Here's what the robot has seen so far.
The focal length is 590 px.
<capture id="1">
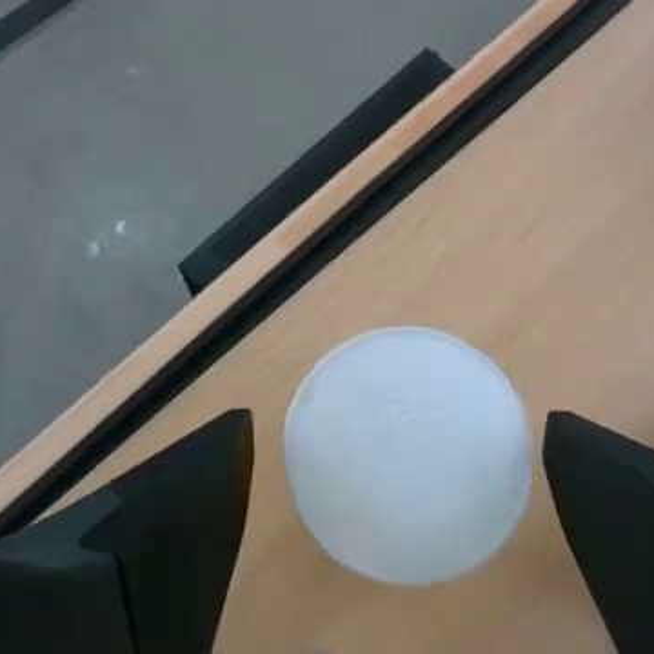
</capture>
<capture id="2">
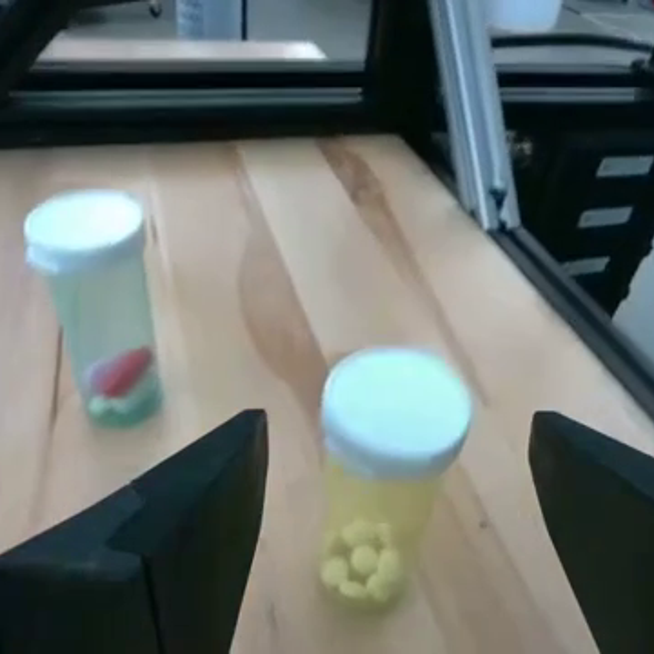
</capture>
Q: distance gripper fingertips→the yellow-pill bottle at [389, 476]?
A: 12 mm.
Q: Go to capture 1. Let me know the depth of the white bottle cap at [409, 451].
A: 104 mm.
